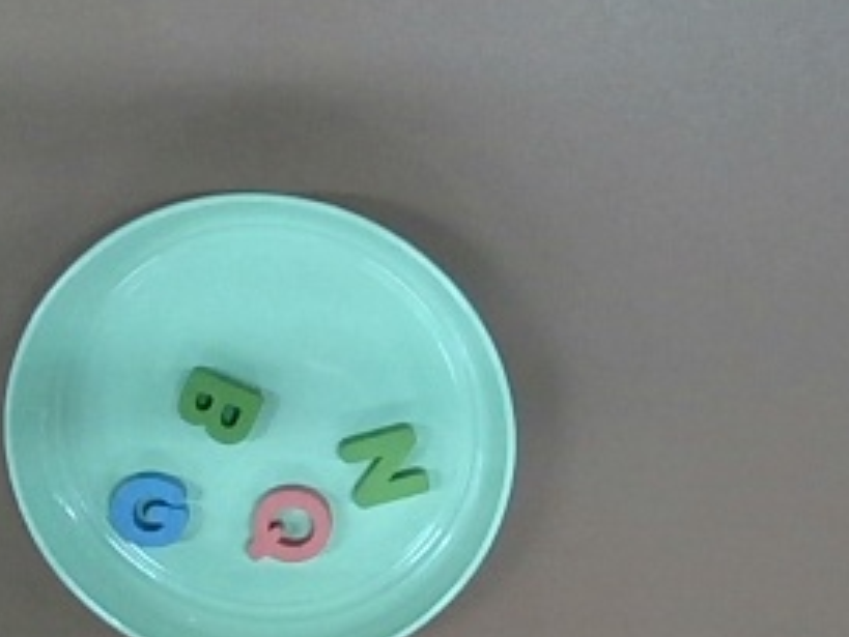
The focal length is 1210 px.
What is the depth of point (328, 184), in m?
0.466
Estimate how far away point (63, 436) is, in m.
0.482
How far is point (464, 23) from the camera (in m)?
0.451
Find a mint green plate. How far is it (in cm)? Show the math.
Position in the image: (296, 296)
Opposite edges: (84, 258), (436, 610)
Apparent size = √((436 − 84)² + (610 − 258)²) = 498 px
Physical size ≈ 19.6 cm
Depth = focal length × physical size / apparent size = 1210 × 19.6 / 498 = 47.6 cm
